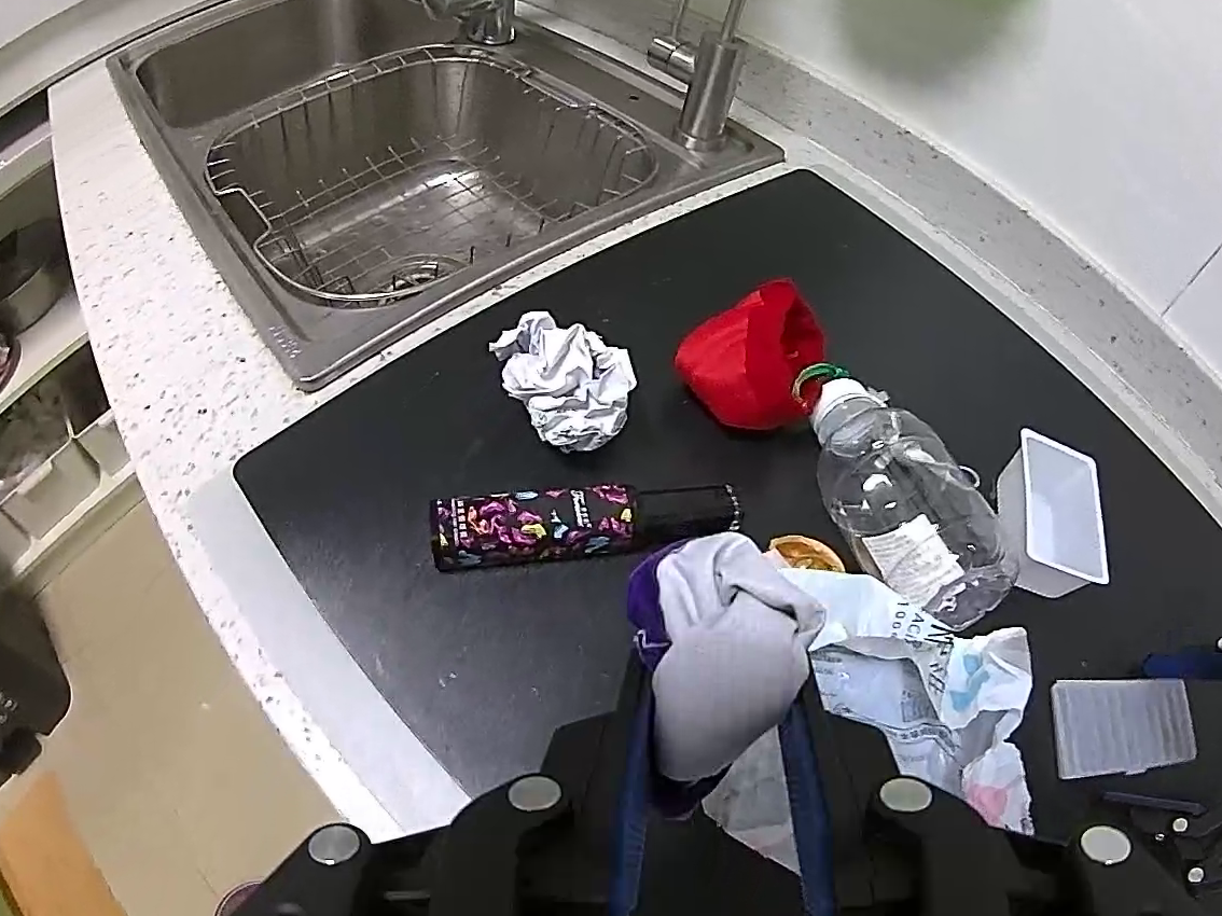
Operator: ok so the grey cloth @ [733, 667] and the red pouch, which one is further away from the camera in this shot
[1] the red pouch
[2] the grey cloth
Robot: 1
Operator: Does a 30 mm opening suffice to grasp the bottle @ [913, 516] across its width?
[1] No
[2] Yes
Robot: 1
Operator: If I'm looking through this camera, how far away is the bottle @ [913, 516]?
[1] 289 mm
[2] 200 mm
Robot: 1
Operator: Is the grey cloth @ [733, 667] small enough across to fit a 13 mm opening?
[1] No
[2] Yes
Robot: 1
